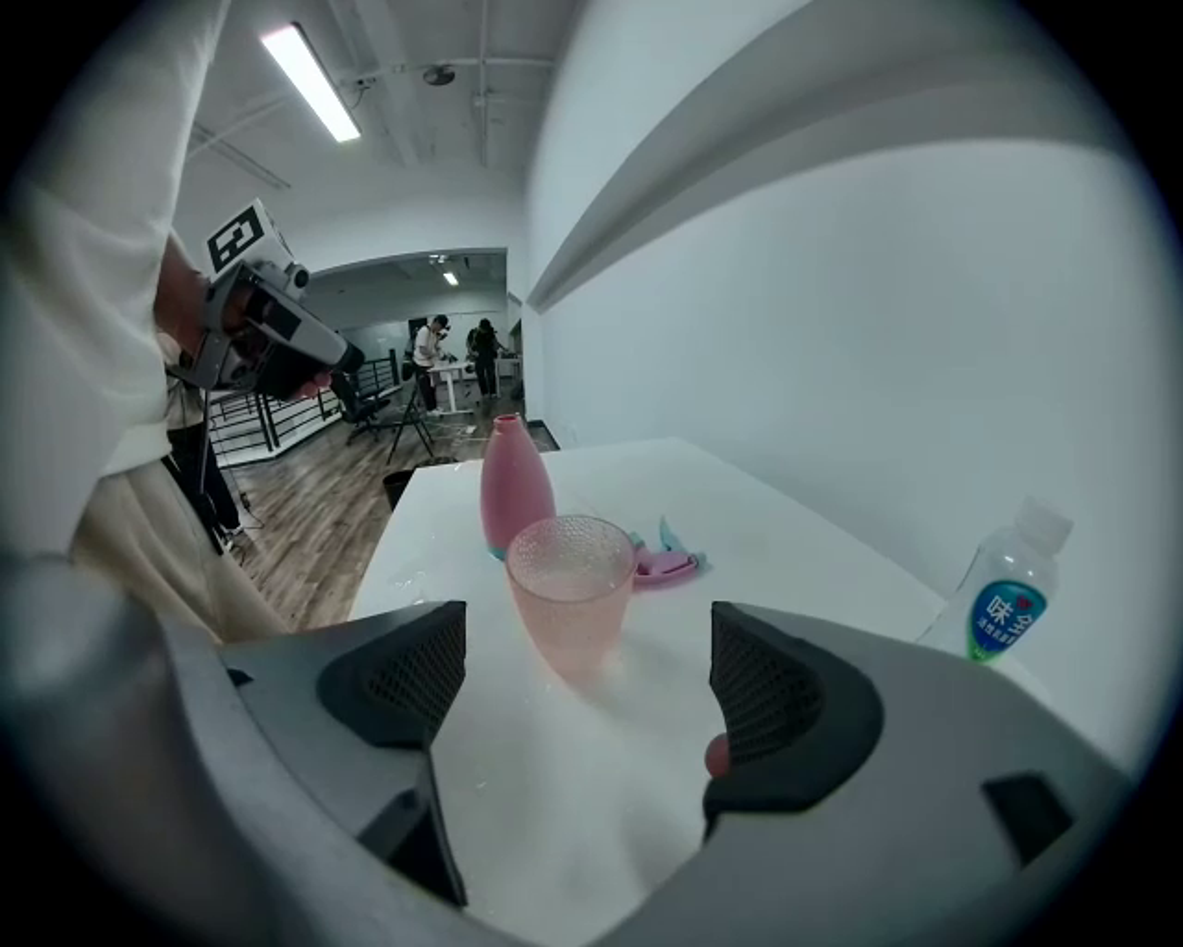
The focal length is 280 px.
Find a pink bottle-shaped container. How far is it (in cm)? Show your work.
Position in the image: (518, 491)
Opposite edges: (481, 491), (548, 478)
Size in pixels = √((548 − 481)² + (491 − 478)²) = 68 px
Real size ≈ 6.8 cm
Distance from the camera = focal length × real size / size in pixels = 280 × 6.8 / 68 = 28.0 cm
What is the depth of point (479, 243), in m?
2.524
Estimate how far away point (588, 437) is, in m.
1.650
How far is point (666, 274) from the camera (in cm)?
71.1
